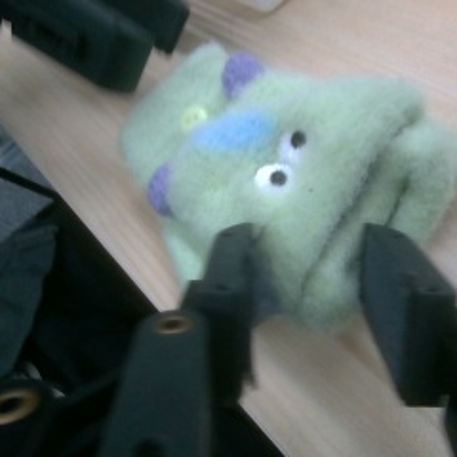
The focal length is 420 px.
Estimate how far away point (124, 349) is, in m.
0.243
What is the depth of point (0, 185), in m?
1.164
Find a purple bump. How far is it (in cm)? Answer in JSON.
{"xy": [244, 69], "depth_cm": 11.1}
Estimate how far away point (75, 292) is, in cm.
26.4
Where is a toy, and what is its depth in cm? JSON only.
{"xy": [296, 155], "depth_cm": 9.1}
